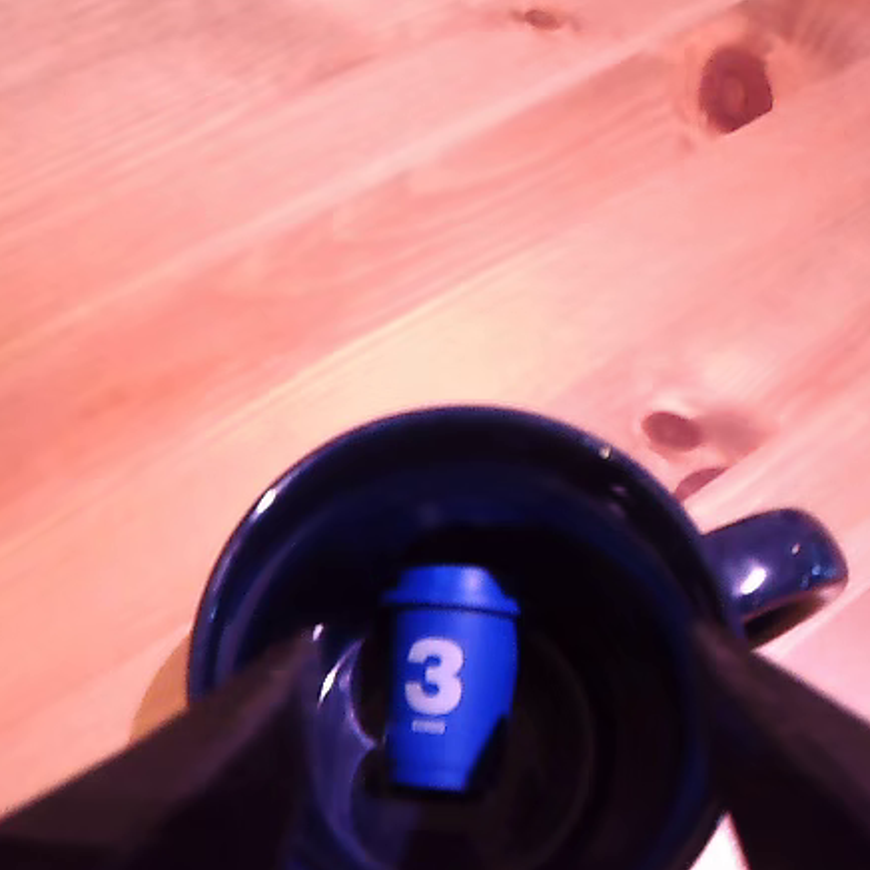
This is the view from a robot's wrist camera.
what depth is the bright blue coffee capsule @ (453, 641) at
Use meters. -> The camera is 0.183 m from the bright blue coffee capsule @ (453, 641).
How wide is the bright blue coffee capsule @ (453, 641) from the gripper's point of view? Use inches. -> The bright blue coffee capsule @ (453, 641): about 1.0 in.
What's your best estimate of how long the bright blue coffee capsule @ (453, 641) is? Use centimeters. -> I'd put the bright blue coffee capsule @ (453, 641) at 4.4 cm.
